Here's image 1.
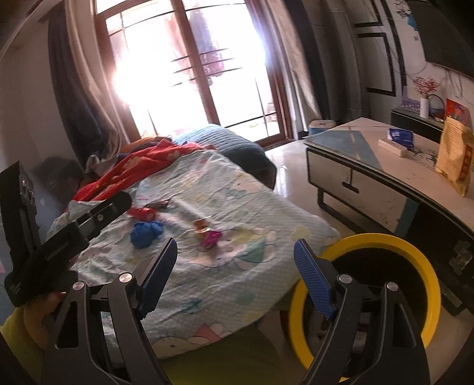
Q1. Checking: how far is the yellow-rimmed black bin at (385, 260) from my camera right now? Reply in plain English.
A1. The distance from the camera to the yellow-rimmed black bin at (385, 260) is 24.1 cm.

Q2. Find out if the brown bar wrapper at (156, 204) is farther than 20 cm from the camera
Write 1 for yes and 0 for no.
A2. 1

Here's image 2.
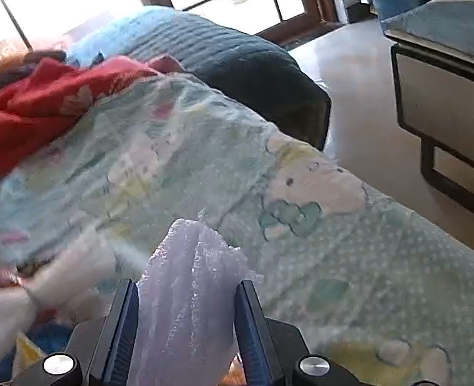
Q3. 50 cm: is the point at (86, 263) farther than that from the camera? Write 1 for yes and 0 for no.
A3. 0

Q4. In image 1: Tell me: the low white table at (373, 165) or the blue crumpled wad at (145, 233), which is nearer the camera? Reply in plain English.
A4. For the low white table at (373, 165) versus the blue crumpled wad at (145, 233), closer to the camera is the blue crumpled wad.

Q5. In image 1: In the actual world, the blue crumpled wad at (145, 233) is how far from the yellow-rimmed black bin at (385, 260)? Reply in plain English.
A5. Between the blue crumpled wad at (145, 233) and the yellow-rimmed black bin at (385, 260), the distance is 46.8 cm.

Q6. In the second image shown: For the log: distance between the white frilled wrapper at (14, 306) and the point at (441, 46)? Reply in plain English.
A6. Taking depth into account, the white frilled wrapper at (14, 306) and the point at (441, 46) are 80.5 cm apart.

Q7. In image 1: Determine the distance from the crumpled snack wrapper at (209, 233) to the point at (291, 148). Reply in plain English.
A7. The crumpled snack wrapper at (209, 233) and the point at (291, 148) sit about 184.7 cm from each other.

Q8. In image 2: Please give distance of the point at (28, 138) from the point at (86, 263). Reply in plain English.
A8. The direct distance between the point at (28, 138) and the point at (86, 263) works out to 31.2 cm.

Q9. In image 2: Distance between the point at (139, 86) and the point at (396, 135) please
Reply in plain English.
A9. The 3D distance between the point at (139, 86) and the point at (396, 135) comes to 96.2 cm.

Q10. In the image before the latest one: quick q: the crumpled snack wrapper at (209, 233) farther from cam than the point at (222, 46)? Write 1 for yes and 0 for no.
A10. 0

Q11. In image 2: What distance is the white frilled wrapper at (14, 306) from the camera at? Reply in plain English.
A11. Relative to the camera, the white frilled wrapper at (14, 306) sits at a depth of 21.7 cm.

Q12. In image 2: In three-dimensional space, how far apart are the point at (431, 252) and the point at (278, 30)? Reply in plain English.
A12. The distance from the point at (431, 252) to the point at (278, 30) is 190.1 cm.

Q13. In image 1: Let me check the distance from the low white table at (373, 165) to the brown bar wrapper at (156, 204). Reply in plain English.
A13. A string stretched from the low white table at (373, 165) to the brown bar wrapper at (156, 204) would measure 76.4 cm.

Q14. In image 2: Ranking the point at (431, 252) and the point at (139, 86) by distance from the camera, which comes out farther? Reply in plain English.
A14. Seen from the camera, of the point at (431, 252) and the point at (139, 86) the further one is the point at (139, 86).

